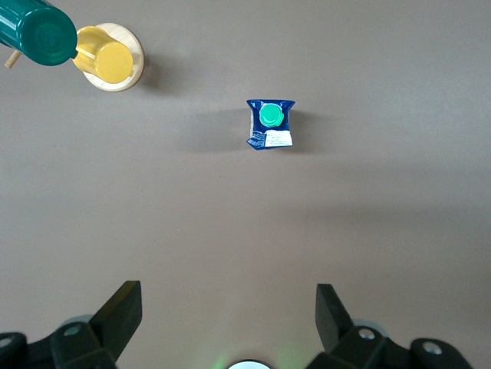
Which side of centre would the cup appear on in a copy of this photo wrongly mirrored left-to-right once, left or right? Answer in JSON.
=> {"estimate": "right"}
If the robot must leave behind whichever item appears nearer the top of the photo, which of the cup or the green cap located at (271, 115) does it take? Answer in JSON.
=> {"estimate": "the green cap"}
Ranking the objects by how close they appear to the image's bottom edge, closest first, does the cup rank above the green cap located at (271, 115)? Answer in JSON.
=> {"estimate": "no"}
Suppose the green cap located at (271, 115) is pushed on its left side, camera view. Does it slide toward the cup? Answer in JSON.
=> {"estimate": "no"}
